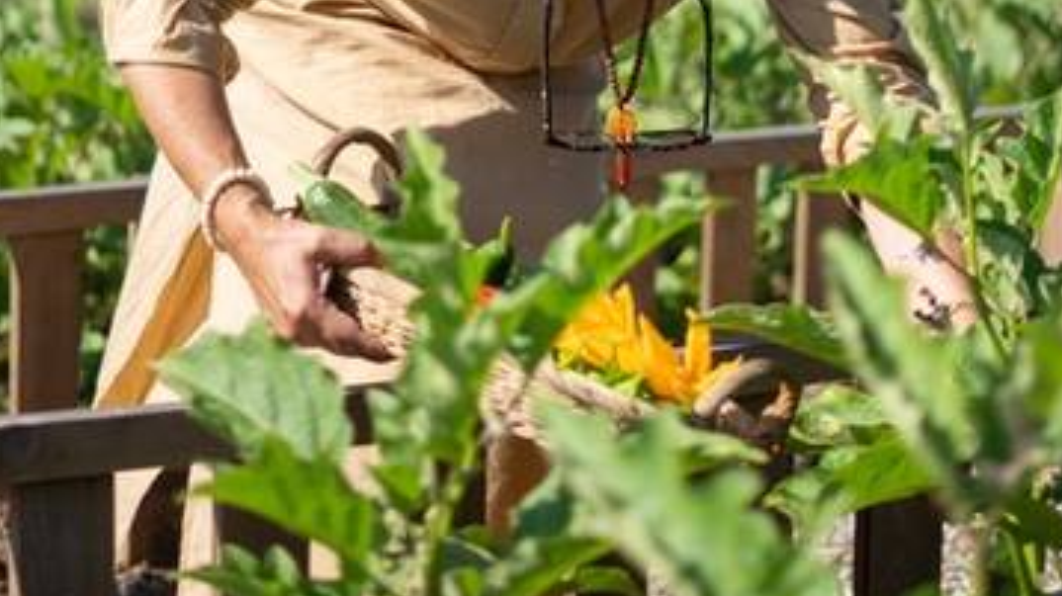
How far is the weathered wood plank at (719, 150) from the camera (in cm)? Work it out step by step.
Opposite edges: (638, 155), (819, 144)
True size ≈ 32.5 cm
Apparent size = √((819 - 638)² + (155 - 144)²) = 181 px
Focal length ≈ 4690 px
Depth = focal length × true size / apparent size = 4690 × 32.5 / 181 = 842.1 cm
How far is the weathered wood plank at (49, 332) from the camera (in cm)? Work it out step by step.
Opposite edges: (45, 232), (47, 410)
True size ≈ 28.8 cm
Apparent size = √((47 - 45)² + (410 - 232)²) = 178 px
Depth = focal length × true size / apparent size = 4690 × 28.8 / 178 = 758.8 cm
